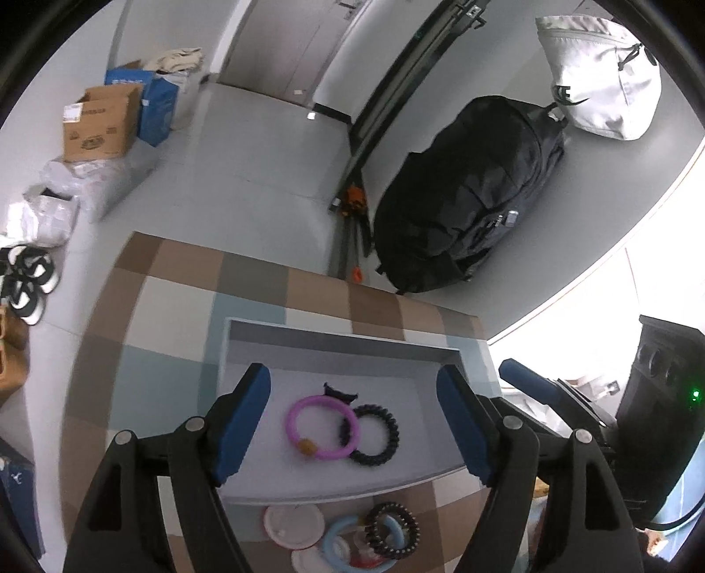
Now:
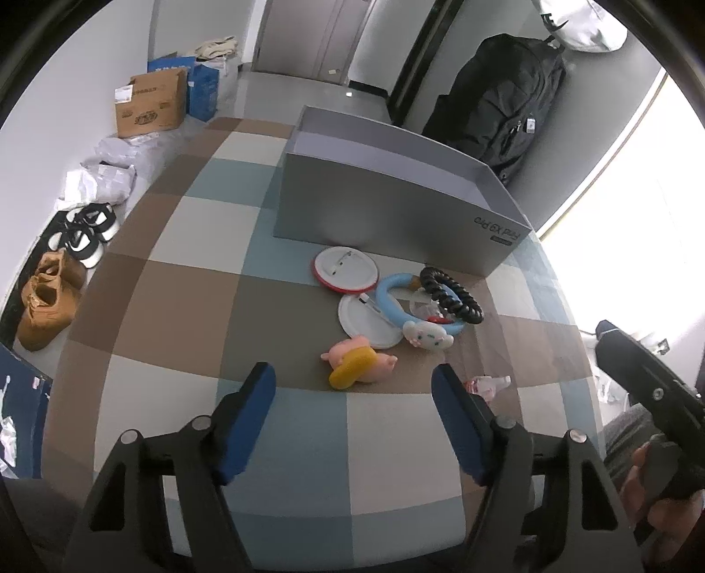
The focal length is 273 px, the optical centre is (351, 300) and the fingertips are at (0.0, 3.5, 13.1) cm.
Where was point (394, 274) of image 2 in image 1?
[340, 514]
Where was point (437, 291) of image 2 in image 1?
[378, 541]
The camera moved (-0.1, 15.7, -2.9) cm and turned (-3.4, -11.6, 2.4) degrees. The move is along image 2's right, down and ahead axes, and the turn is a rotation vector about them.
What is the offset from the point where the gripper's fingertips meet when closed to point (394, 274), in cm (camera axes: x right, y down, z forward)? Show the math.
Match in image 1: (340, 514)
Lens distortion: too large to triangulate
Depth ~ 17.6 cm
Right of the camera = (x - centre x) * depth / focal length = (394 - 351) * 17.6 / 273 = 2.8 cm
Down from the camera = (y - centre y) * depth / focal length = (274 - 300) * 17.6 / 273 = -1.7 cm
Offset = (right, down, depth) - fingertips = (2.8, -1.7, 17.6) - (0.0, 3.5, 13.1) = (2.8, -5.2, 4.5) cm
Would the fingertips close on that exact spot? no
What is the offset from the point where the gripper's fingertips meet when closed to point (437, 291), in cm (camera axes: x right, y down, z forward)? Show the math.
Match in image 1: (378, 541)
Lens distortion: too large to triangulate
Depth ~ 15.3 cm
Right of the camera ~ 5.0 cm
Down from the camera ~ -0.6 cm
Offset = (right, down, depth) - fingertips = (5.0, -0.6, 15.3) - (0.0, 3.5, 13.1) = (5.0, -4.1, 2.2) cm
Would the fingertips close on that exact spot? no
